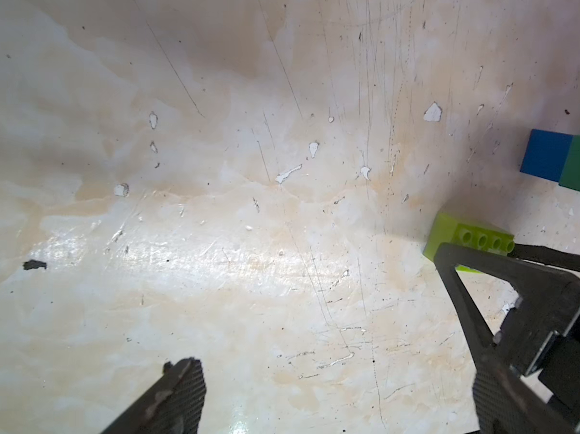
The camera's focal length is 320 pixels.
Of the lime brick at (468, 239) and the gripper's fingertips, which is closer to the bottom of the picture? the gripper's fingertips
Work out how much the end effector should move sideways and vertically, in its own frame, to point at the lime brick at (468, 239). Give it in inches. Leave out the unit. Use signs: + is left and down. (-3.5, 1.3)
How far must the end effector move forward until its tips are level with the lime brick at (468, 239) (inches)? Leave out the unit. 4.7
